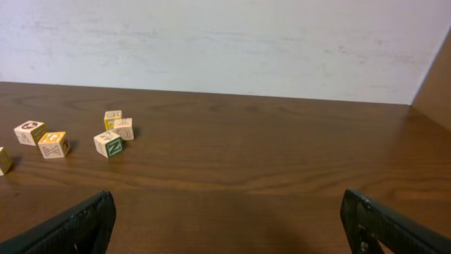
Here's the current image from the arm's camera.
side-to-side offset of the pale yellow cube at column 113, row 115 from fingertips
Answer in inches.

8.1 left

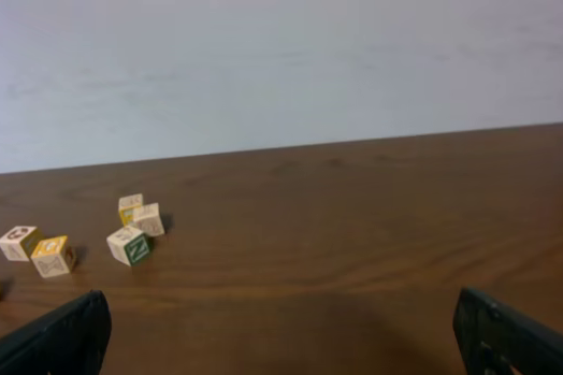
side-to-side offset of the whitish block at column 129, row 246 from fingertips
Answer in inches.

6.2 left

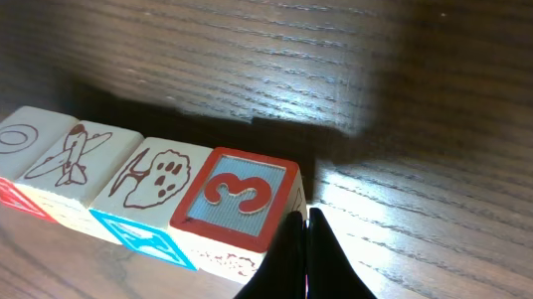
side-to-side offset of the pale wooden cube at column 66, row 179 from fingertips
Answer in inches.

3.0 left

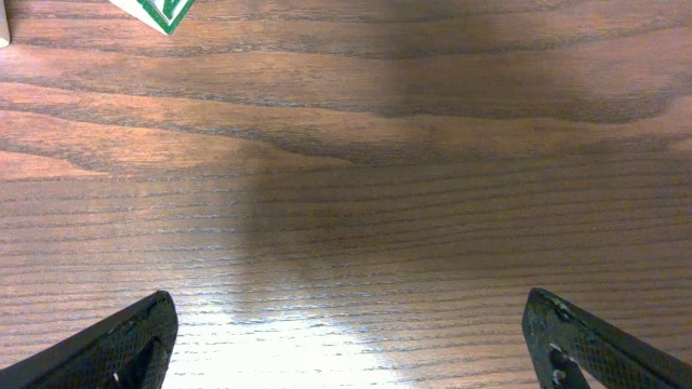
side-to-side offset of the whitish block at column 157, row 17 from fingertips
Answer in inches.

3.1 left

